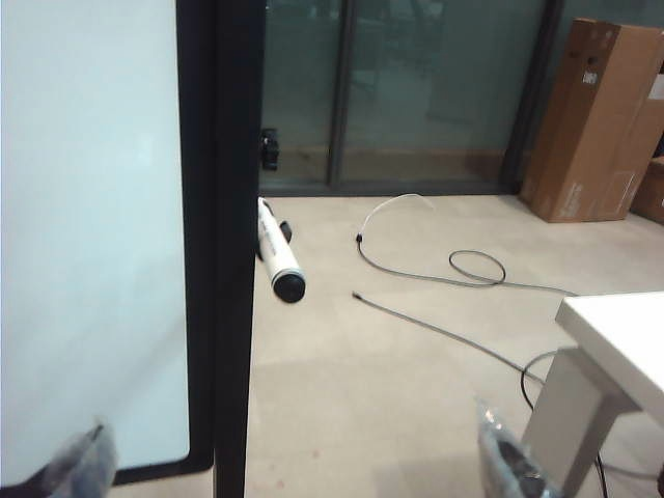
Measured along the approach axis, the fingertips are short of the whiteboard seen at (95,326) by 13.5 cm.
The lateral move that lines the hand up with the whiteboard is 12.7 cm left.
